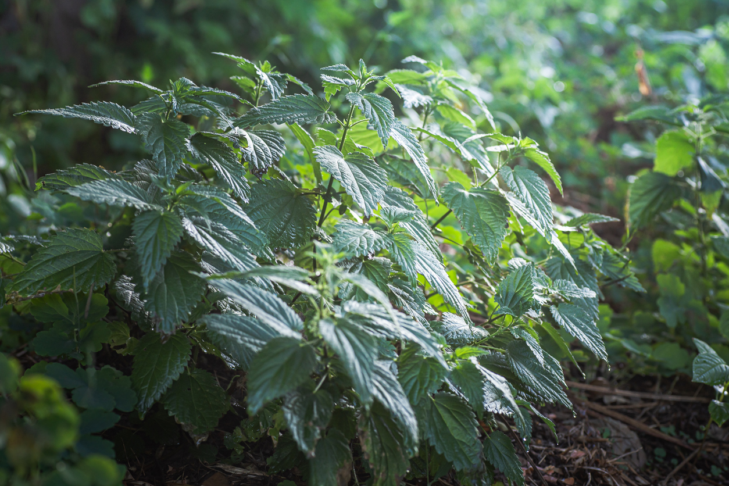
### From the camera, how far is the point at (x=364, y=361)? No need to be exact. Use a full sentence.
The point at (x=364, y=361) has a depth from the camera of 35 centimeters.

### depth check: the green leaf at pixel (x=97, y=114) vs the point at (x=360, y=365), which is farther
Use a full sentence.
Of the green leaf at pixel (x=97, y=114) and the point at (x=360, y=365), the one sitting further away is the green leaf at pixel (x=97, y=114).

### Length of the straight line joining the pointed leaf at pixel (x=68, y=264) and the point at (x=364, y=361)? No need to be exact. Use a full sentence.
The estimated distance from the point at (x=364, y=361) to the pointed leaf at pixel (x=68, y=264) is 23 centimeters.

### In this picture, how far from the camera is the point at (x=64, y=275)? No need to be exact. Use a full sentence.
Looking through the camera, the point at (x=64, y=275) is about 42 centimeters away.

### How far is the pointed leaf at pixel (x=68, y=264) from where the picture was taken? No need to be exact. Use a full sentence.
The range from the camera to the pointed leaf at pixel (x=68, y=264) is 42 centimeters.

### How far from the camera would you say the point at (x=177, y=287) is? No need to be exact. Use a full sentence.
The range from the camera to the point at (x=177, y=287) is 40 centimeters.

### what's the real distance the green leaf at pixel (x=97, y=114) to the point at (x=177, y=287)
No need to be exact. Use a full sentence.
Measured point to point, the green leaf at pixel (x=97, y=114) and the point at (x=177, y=287) are 15 centimeters apart.

